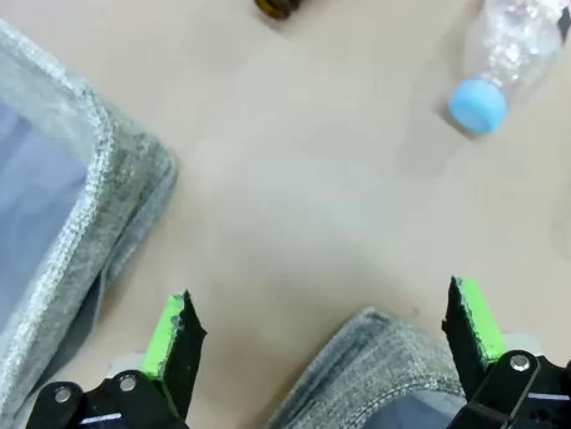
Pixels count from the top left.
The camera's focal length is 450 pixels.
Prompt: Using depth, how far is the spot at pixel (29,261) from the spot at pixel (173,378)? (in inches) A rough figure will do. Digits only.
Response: 7

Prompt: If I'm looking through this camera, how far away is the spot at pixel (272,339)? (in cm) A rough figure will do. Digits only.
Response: 25

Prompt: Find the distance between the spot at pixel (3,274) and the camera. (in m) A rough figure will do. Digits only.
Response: 0.24

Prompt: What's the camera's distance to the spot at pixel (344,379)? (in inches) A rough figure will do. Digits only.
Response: 8

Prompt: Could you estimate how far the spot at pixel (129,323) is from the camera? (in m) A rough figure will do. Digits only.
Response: 0.25

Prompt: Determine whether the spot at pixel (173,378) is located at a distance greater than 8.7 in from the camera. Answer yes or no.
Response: no

